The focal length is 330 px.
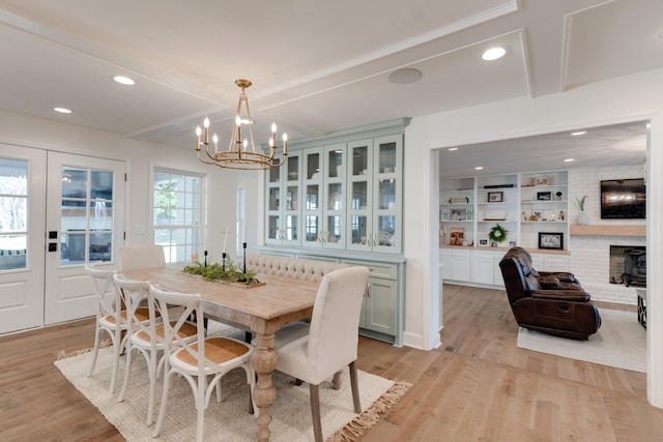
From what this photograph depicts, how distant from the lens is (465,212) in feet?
23.5

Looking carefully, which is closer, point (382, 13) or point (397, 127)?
point (382, 13)

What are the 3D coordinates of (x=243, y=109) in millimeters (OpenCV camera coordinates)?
(-828, -1058, 3105)

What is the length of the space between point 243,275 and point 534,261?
5686 mm

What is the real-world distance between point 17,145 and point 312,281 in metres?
3.50

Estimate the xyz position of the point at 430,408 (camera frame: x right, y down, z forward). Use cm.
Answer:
(69, 131, 229)

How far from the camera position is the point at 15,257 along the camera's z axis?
3.56 m

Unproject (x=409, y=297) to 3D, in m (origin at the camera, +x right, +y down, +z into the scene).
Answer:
(0.83, 0.81, 3.47)

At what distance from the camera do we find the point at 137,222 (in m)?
4.50

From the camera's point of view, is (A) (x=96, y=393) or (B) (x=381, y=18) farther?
(A) (x=96, y=393)

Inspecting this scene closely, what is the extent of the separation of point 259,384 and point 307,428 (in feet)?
1.62

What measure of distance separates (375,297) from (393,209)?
0.97 meters

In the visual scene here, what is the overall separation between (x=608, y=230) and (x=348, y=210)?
4747mm

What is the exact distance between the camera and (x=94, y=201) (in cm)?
415

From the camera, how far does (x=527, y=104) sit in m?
2.82

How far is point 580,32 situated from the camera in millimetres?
1895

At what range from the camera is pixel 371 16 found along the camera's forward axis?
1.79 metres

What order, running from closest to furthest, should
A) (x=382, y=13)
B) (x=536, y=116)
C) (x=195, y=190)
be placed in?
(x=382, y=13), (x=536, y=116), (x=195, y=190)

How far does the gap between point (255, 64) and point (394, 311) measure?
2607 millimetres

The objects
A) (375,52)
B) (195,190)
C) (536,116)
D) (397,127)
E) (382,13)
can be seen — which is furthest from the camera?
(195,190)

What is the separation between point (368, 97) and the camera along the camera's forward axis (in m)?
2.90

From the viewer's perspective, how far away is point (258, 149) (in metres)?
5.05

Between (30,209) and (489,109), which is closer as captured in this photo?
(489,109)
